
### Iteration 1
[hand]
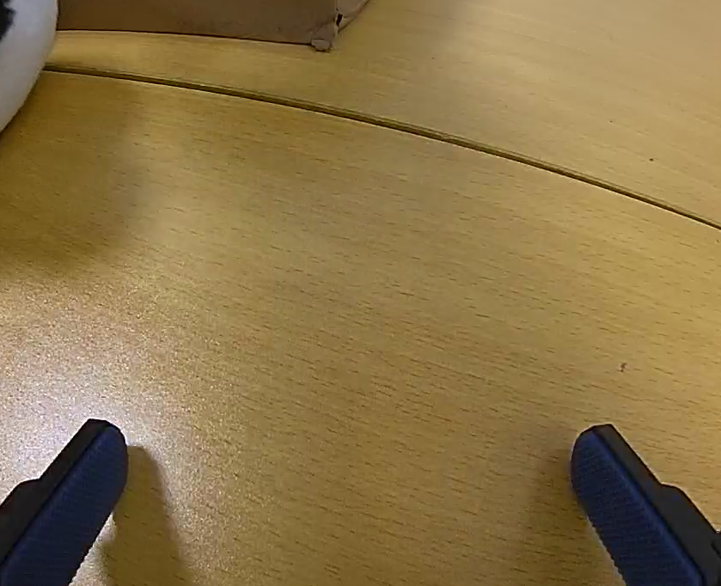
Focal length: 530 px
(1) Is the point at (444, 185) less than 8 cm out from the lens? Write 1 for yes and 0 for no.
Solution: 0
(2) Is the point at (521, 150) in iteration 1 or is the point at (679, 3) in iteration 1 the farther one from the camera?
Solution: The point at (679, 3) in iteration 1
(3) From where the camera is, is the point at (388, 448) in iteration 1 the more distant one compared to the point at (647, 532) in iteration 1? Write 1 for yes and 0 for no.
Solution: 1

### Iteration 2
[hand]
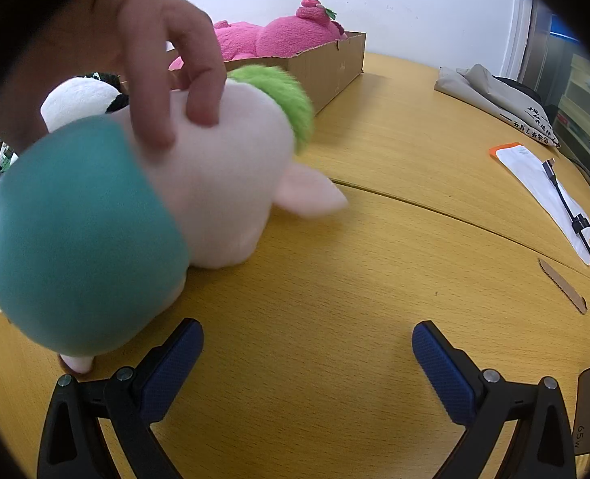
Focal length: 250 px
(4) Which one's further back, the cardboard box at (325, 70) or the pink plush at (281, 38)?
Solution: The pink plush
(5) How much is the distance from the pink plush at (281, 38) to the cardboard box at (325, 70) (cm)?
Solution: 11.0 cm
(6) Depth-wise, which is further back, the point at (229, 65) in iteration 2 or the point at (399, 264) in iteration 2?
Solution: The point at (229, 65) in iteration 2
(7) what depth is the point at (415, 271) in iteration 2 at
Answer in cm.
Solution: 13.2 cm

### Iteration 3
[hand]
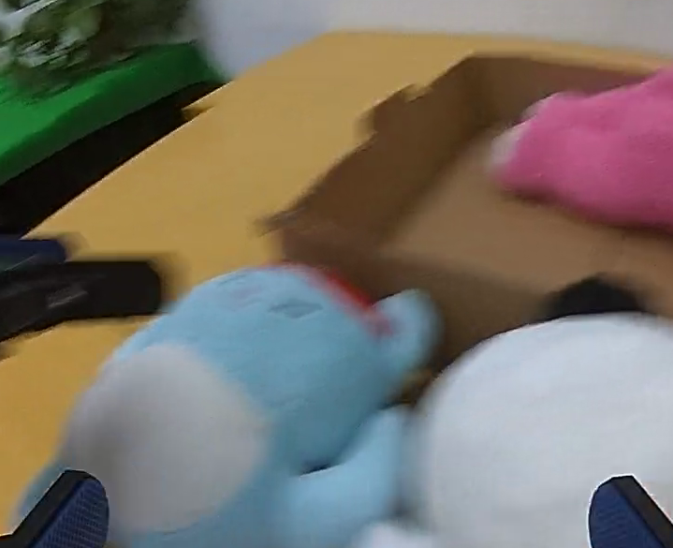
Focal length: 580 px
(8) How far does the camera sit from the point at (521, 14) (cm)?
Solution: 84.7 cm
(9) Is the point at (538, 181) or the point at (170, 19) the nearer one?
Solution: The point at (538, 181)
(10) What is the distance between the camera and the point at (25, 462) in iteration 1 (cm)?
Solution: 11.1 cm
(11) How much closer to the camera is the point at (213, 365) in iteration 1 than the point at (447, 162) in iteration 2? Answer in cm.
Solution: 7.4 cm
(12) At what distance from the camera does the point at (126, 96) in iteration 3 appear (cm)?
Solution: 111.9 cm
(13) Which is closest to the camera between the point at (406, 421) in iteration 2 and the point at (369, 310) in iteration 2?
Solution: The point at (406, 421) in iteration 2
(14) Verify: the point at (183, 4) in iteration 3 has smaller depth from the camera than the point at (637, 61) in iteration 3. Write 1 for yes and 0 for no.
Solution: 0
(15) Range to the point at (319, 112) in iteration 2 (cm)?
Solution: 26.5 cm
